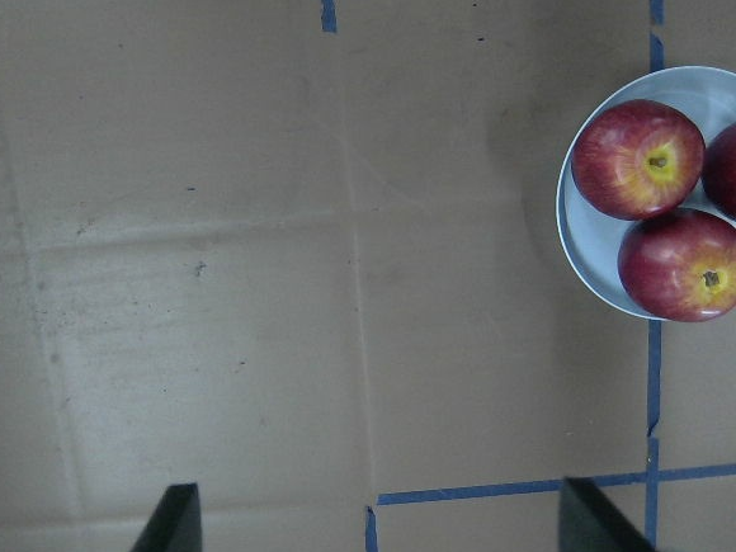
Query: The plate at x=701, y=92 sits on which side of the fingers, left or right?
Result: right
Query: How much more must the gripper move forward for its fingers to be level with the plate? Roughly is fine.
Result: approx. 29 centimeters
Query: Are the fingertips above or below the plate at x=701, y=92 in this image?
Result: below
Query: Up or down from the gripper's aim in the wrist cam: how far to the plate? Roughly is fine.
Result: up 17 centimeters
